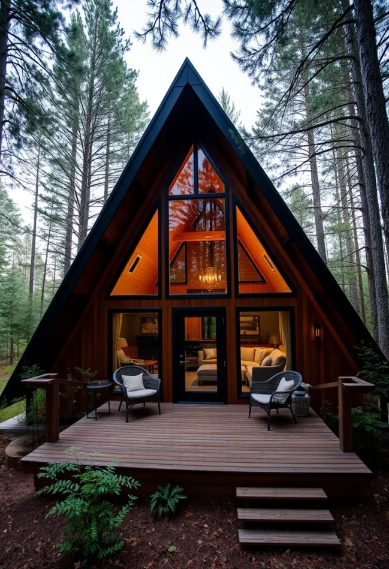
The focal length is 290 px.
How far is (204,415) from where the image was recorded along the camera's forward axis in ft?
17.5

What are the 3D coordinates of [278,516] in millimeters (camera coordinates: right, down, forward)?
(890, 2453, 3031)

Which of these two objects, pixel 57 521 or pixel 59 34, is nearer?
pixel 57 521

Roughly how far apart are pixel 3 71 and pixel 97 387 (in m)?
6.14

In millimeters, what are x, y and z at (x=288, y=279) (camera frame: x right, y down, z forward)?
(1940, -98, 5916)

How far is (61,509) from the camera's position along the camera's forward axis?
8.74 ft

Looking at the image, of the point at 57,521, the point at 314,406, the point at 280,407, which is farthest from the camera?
the point at 314,406

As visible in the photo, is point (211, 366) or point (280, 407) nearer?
point (280, 407)

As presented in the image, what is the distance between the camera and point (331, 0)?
4752 mm

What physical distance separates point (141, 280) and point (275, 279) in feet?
9.65

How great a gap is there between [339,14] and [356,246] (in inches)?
432

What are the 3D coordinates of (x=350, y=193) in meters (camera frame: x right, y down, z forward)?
(6.22, -3.61, 11.30)

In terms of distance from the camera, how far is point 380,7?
416 centimetres

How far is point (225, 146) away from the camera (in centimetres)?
599

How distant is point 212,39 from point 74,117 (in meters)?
5.58

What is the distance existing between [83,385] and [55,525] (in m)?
2.57

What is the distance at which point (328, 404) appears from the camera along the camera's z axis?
5.50 meters

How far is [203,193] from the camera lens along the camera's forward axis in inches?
249

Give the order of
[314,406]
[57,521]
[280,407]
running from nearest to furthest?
[57,521]
[280,407]
[314,406]

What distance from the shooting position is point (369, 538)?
116 inches

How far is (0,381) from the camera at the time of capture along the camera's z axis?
11.6 metres

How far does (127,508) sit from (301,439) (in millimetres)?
2596
